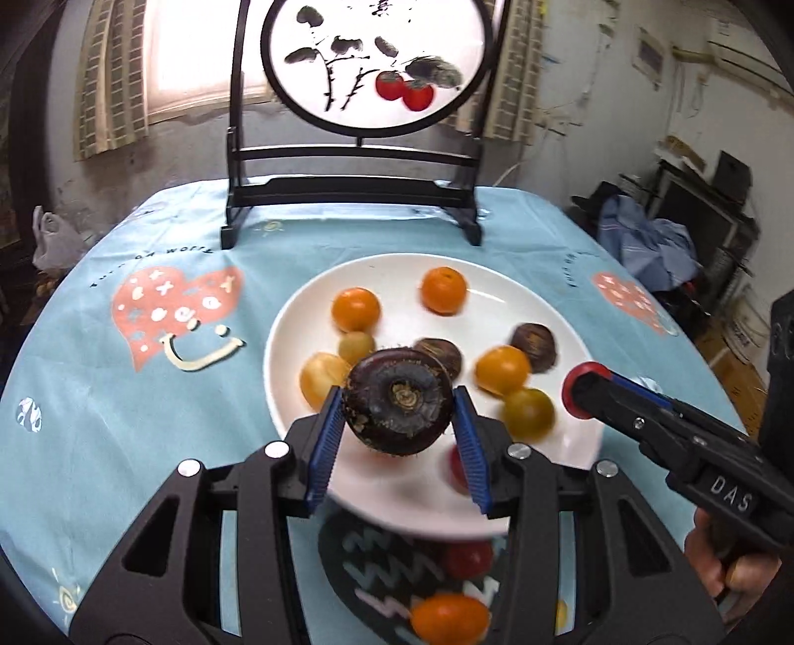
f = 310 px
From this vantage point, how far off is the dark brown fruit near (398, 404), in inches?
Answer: 4.2 inches
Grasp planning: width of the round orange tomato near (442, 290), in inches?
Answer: 1.7 inches
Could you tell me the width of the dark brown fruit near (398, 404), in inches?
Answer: 1.6 inches
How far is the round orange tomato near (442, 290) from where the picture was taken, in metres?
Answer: 0.271 metres
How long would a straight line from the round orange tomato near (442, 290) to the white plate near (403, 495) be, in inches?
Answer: 6.9 inches
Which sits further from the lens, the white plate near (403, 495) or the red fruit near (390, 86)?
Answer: The red fruit
